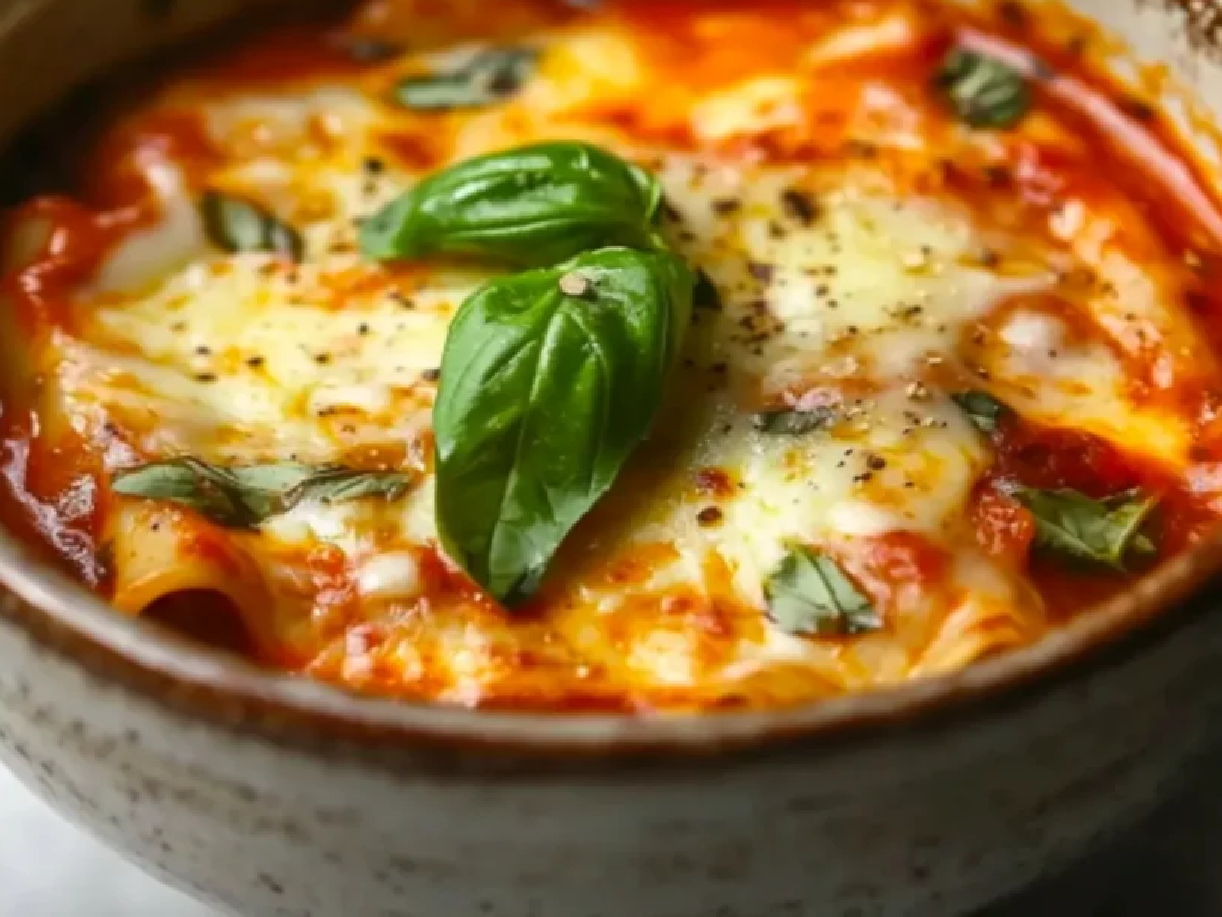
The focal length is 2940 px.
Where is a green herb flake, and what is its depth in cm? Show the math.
Pixel: (254, 487)
Opposite edges: (111, 484), (408, 484)
Apparent size = 408 − 111 = 297 px
Real size ≈ 3.0 cm
Distance = focal length × real size ÷ apparent size = 2940 × 3.0 ÷ 297 = 29.7 cm
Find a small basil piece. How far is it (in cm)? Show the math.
Pixel: (547, 405)
Opposite edges: (464, 567), (627, 251)
Apparent size = √((627 − 464)² + (567 − 251)²) = 356 px
Real size ≈ 3.5 cm
Distance = focal length × real size ÷ apparent size = 2940 × 3.5 ÷ 356 = 28.9 cm
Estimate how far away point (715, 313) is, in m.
0.318
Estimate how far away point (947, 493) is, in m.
0.295
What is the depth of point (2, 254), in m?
0.333
